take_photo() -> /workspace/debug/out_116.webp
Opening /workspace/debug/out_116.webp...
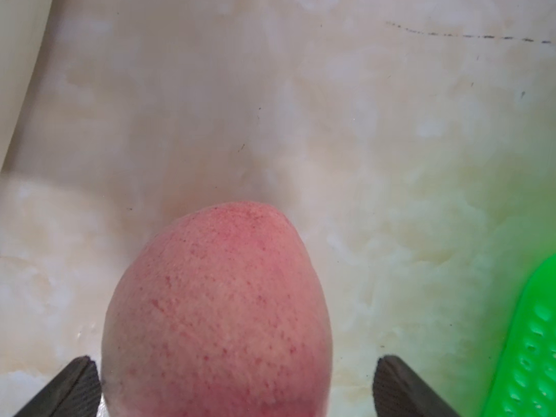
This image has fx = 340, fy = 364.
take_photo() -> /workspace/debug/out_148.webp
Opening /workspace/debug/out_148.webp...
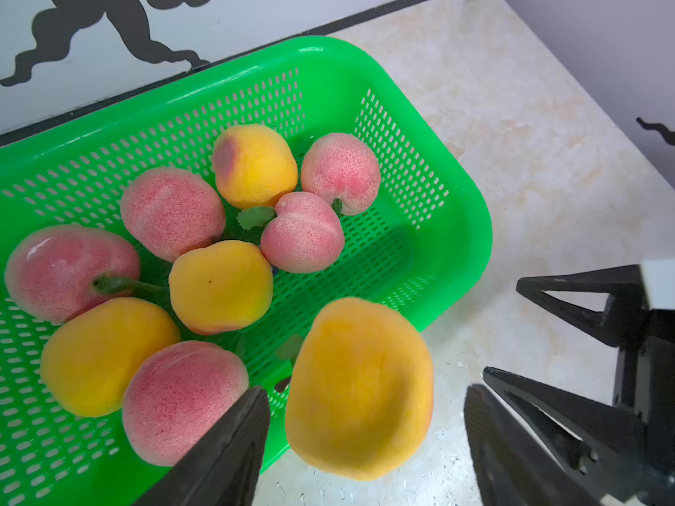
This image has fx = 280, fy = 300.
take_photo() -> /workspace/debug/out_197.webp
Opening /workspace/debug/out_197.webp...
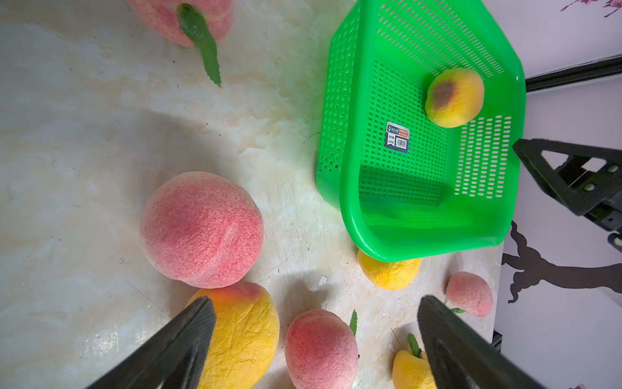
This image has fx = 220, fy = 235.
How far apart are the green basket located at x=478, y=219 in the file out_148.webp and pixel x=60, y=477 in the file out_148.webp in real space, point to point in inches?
Around 13.2 inches.
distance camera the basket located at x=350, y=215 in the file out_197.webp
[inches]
Maybe 6.1 inches.
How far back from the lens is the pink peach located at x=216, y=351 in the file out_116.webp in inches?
Approximately 3.2 inches.
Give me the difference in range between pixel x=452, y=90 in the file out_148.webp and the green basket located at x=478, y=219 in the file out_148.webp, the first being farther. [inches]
Looks like 5.6 inches.
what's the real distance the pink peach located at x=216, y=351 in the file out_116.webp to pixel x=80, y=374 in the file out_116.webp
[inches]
1.6 inches or so.
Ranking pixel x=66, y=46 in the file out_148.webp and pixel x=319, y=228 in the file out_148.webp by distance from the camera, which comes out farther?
It would be pixel x=66, y=46 in the file out_148.webp.
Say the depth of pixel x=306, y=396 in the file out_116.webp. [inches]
About 3.4 inches from the camera.
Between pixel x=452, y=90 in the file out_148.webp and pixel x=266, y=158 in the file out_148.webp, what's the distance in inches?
Roughly 11.6 inches in a straight line.
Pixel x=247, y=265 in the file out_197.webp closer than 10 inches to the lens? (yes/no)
Yes
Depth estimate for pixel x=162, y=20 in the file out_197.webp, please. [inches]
5.3 inches or so.
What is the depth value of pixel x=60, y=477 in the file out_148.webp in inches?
I'd estimate 7.6 inches.
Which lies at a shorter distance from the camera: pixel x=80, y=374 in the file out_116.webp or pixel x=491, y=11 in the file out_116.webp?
I'd say pixel x=80, y=374 in the file out_116.webp.
